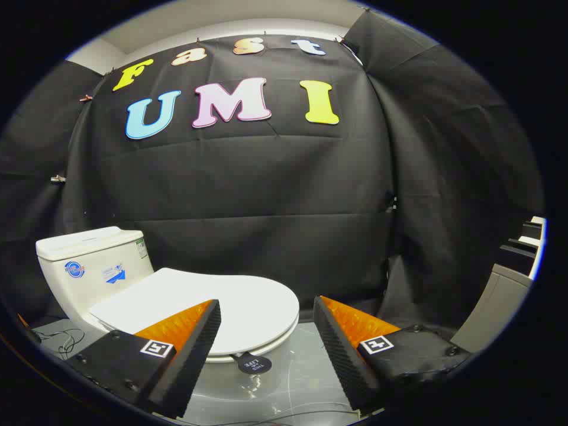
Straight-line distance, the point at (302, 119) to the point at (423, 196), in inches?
25.5
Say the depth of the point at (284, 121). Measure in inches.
29.9
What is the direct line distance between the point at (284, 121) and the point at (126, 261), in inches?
31.9
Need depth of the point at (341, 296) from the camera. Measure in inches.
32.3
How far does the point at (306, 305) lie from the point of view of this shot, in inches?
31.4
